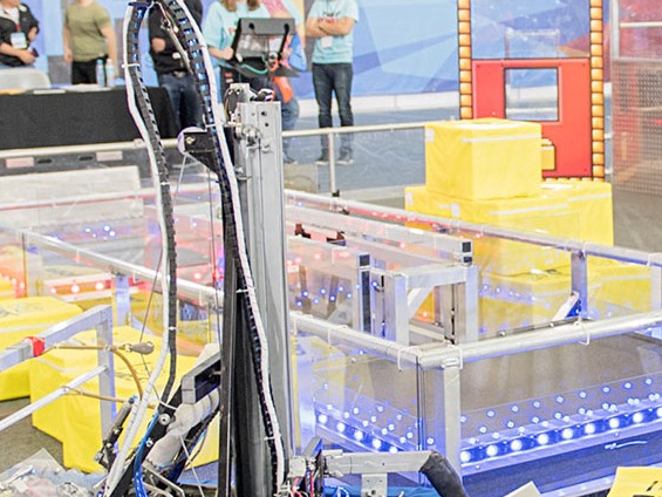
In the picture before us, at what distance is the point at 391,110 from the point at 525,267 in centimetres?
1138

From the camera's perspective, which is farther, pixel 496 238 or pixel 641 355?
pixel 496 238

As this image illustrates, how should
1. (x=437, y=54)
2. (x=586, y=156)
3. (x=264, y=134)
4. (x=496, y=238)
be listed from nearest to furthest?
(x=264, y=134) → (x=496, y=238) → (x=586, y=156) → (x=437, y=54)

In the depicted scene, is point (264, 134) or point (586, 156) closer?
point (264, 134)

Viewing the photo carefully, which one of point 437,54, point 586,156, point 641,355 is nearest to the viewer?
point 641,355

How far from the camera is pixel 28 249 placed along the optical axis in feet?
27.3

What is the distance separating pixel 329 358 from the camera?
223 inches

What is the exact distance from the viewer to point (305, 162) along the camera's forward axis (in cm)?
1236

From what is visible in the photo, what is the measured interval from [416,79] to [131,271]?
481 inches

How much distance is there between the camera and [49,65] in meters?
17.0

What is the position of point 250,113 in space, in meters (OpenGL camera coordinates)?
(-0.19, 0.33, -4.04)

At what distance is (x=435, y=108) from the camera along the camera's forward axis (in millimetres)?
18992

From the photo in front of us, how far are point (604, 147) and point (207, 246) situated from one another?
5715 mm

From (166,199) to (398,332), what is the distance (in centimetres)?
222

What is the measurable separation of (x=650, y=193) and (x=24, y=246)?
20.5 ft

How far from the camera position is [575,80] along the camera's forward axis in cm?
1305

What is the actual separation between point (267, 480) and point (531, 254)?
3.46 meters

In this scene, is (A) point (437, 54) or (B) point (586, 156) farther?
(A) point (437, 54)

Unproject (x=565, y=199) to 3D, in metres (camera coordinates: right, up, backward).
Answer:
(1.27, 0.27, -8.77)

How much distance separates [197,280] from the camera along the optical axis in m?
6.70

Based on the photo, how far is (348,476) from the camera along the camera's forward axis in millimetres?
4709

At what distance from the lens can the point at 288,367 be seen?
4.25 metres

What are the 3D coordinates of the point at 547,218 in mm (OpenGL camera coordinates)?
(1158, 163, -8646)
